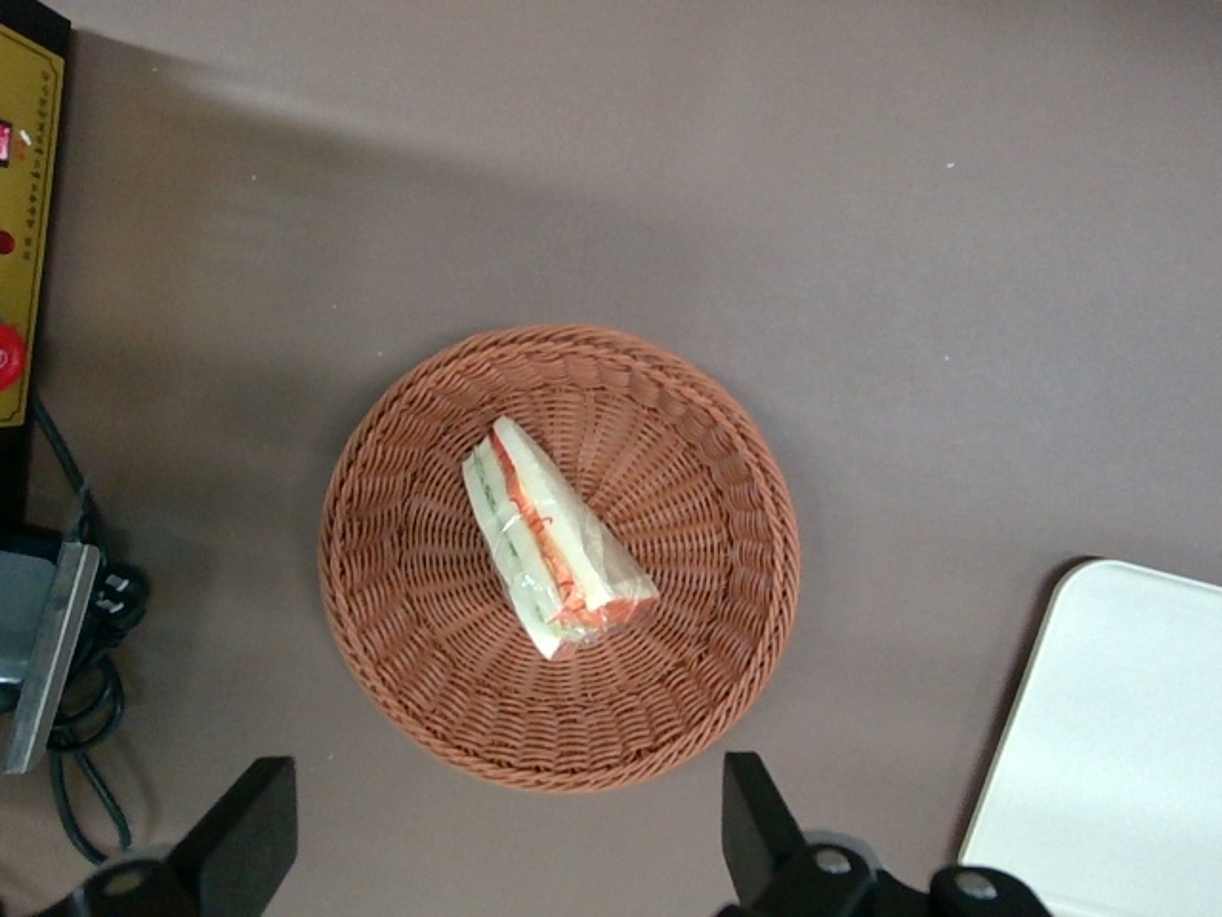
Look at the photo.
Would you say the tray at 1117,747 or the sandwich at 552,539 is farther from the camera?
tray
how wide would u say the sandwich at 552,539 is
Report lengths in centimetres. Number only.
6.3
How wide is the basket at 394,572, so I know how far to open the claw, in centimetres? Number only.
29.2
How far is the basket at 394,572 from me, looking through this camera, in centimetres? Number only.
49.4
